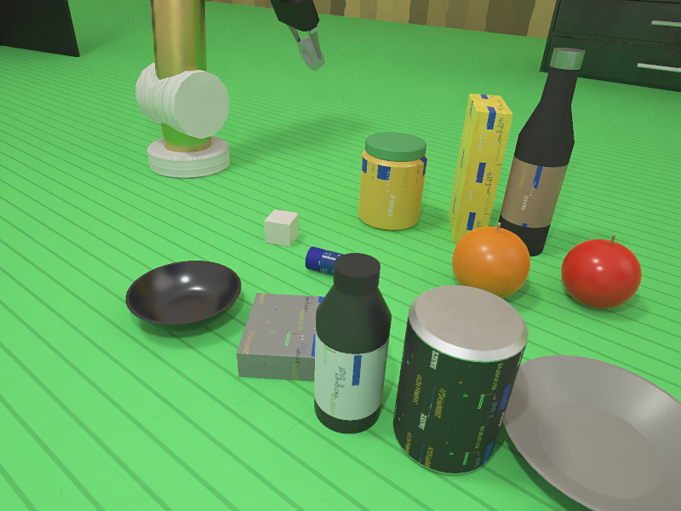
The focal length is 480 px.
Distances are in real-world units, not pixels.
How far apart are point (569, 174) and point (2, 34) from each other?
1.944 m

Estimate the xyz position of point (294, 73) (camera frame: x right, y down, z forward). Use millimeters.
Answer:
(-145, -578, 1535)

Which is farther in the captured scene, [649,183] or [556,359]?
[649,183]

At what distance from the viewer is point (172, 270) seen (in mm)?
491

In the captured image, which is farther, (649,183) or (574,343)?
(649,183)

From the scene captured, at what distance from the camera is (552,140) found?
51.8cm

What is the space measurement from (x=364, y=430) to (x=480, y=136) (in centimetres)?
35.0

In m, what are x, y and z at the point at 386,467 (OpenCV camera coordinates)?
(0.031, 0.146, 0.332)

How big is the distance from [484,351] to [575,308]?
0.915ft

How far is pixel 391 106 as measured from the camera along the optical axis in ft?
4.001

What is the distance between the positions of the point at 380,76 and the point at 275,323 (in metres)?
1.318

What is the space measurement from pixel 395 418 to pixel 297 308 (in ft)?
0.453

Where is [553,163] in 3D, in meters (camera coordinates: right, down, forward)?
(0.233, -0.101, 0.528)

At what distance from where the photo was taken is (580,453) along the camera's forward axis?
34.3cm

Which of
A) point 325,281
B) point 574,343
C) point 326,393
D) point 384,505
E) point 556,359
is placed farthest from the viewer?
point 325,281

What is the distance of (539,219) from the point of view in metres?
0.563

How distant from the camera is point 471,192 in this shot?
57.6cm

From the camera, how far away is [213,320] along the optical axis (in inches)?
16.98

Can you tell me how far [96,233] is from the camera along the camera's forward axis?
59.5 cm

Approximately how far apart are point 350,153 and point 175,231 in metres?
0.395

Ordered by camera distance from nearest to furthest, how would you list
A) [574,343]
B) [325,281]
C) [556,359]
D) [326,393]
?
[326,393], [556,359], [574,343], [325,281]

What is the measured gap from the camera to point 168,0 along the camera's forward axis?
658 millimetres
